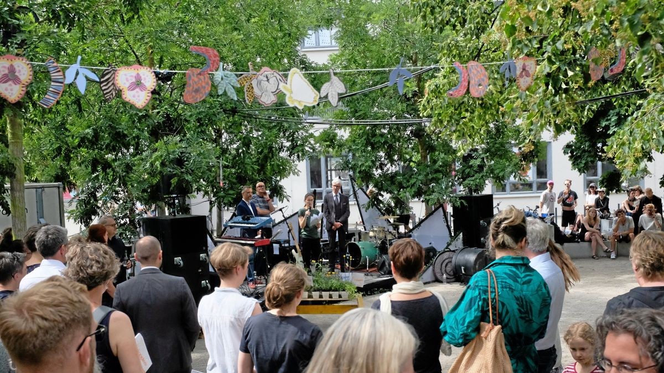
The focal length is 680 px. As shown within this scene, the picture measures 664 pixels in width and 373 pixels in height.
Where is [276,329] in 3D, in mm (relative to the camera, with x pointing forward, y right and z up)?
(3484, -283, -730)

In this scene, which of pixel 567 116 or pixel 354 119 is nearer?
pixel 567 116

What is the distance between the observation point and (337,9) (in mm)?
20656

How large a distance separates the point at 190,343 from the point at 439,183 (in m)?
11.9

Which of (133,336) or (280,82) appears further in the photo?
(280,82)

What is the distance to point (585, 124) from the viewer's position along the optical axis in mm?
17281

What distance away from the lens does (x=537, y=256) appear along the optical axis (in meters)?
4.21

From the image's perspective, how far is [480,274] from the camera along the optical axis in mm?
3500

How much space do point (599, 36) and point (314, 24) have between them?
46.8 ft

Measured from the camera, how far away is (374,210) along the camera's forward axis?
16.8 m

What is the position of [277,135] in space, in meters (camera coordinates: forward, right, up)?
(15.91, -1.27, 1.20)

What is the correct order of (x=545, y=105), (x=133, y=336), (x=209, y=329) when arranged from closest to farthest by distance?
(x=133, y=336) → (x=209, y=329) → (x=545, y=105)

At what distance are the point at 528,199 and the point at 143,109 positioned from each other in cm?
1828

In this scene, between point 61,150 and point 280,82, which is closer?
point 280,82

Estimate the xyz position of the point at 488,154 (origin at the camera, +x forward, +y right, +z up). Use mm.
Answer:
(16875, 3870, 792)

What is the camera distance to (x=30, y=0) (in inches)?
402

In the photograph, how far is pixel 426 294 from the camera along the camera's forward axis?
12.4ft

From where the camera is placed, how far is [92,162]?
1294 cm

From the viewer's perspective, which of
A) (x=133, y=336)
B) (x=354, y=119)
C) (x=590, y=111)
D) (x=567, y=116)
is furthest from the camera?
(x=354, y=119)

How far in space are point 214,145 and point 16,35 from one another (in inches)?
209

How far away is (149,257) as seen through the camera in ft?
14.4

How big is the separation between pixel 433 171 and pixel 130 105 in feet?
23.1

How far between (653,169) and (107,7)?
794 inches
